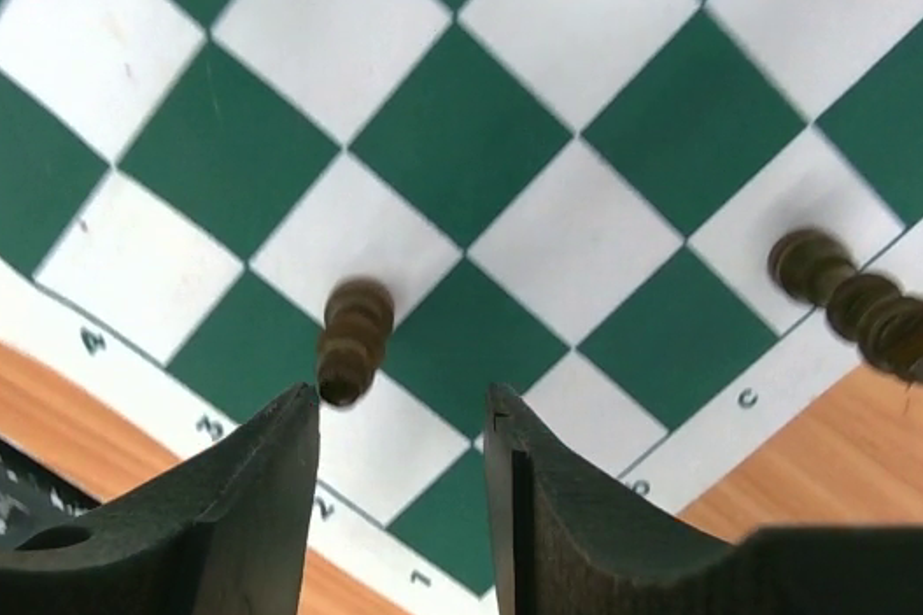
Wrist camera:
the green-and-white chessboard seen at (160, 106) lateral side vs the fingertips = left
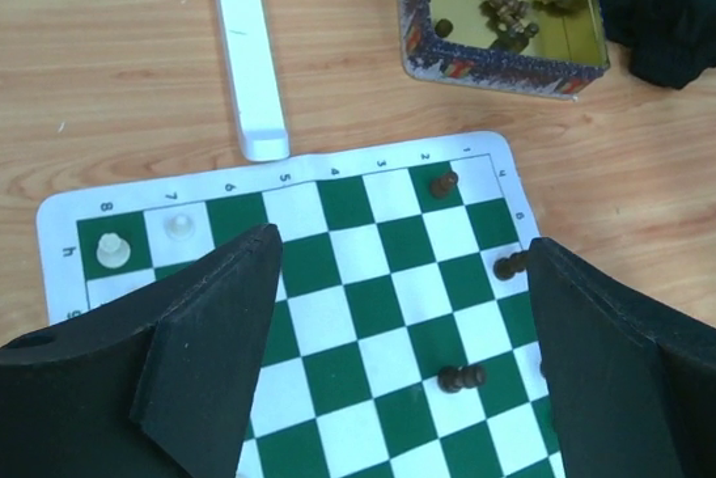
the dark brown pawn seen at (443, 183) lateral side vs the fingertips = right
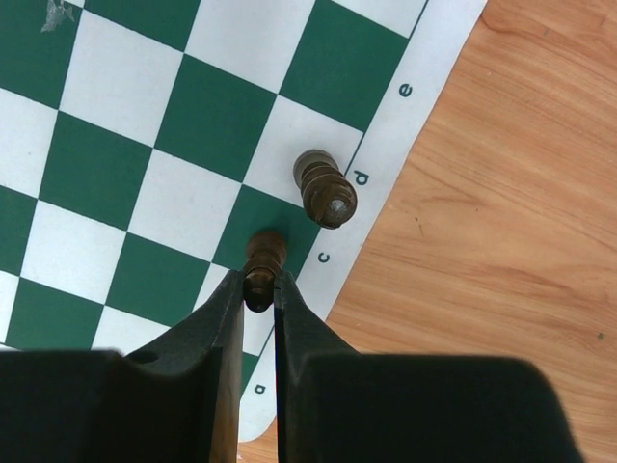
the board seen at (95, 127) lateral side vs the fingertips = left
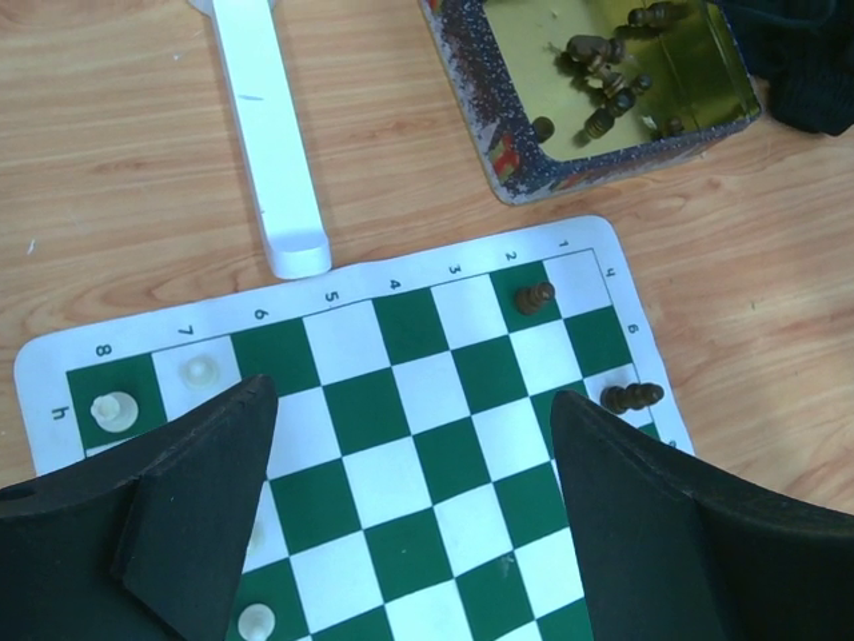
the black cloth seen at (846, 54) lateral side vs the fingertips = right
